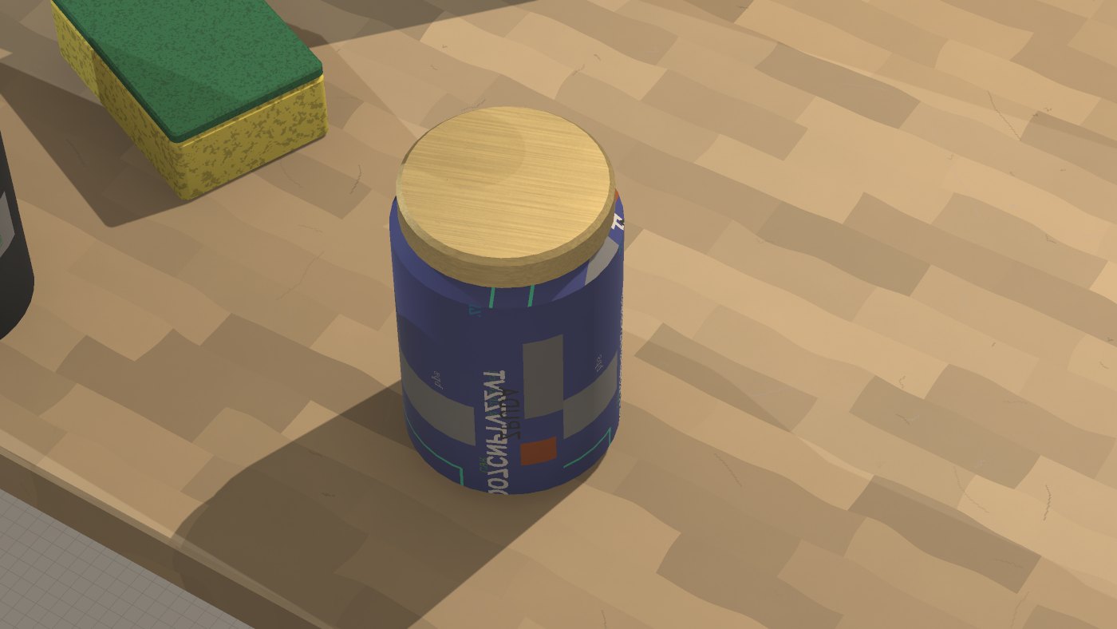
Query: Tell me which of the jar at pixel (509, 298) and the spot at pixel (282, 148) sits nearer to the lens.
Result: The jar at pixel (509, 298) is closest.
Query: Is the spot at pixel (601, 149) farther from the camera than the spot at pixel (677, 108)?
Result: no
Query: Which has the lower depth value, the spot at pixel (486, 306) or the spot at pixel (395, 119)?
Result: The spot at pixel (486, 306), it seems.
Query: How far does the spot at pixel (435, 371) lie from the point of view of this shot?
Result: 94.3 centimeters.
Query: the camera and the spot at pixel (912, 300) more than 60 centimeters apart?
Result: yes
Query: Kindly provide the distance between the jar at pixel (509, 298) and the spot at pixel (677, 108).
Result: That's roughly 24.4 centimeters.
